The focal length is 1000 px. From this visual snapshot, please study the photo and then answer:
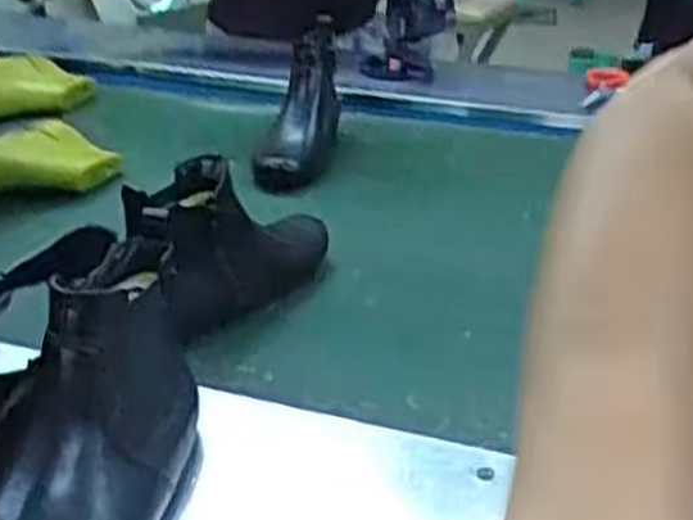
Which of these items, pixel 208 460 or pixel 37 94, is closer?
pixel 208 460

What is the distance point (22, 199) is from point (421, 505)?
60.9 centimetres

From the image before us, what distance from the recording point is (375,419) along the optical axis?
0.71m

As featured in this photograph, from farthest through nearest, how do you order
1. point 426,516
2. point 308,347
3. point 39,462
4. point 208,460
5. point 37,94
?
point 37,94, point 308,347, point 208,460, point 426,516, point 39,462

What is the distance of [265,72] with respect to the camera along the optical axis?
1398mm

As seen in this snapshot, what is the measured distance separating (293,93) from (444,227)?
1.295 ft

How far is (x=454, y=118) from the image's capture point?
1.38 metres

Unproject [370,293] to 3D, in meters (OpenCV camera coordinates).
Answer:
(0.022, 0.031, 0.924)

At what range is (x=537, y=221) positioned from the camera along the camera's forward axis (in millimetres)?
1003

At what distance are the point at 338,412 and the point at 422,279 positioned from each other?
0.27 m

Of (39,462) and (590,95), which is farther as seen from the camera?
(590,95)

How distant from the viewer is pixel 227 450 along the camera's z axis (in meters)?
0.74

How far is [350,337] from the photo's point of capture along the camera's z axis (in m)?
0.90

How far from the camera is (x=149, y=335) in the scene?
612mm

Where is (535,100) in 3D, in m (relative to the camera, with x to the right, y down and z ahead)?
(0.251, -0.211, 1.330)

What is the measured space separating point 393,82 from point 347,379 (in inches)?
26.34

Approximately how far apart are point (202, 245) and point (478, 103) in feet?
2.11

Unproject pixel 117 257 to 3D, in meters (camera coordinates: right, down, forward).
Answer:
(-0.149, -0.002, 0.650)

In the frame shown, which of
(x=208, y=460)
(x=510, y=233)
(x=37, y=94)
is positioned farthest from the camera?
(x=37, y=94)

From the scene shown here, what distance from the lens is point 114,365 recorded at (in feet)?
1.91

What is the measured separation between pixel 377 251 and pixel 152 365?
0.41 m

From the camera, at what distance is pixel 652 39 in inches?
60.81

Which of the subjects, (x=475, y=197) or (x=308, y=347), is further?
(x=475, y=197)
